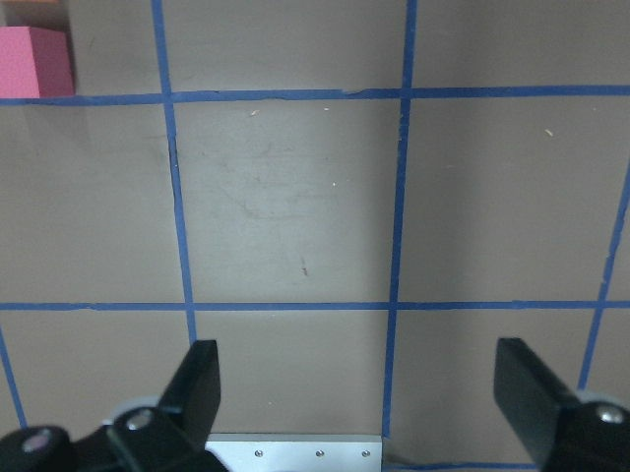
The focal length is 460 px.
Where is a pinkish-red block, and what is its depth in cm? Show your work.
Position in the image: (35, 62)
Edges: (37, 28), (37, 97)
Apparent span = 97 - 28 = 69 px
Actual span ≈ 6.0 cm
Distance = focal length × actual span / apparent span = 460 × 6.0 / 69 = 40.0 cm
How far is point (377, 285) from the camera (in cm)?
52.9
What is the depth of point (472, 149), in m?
0.474
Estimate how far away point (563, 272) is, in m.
0.520
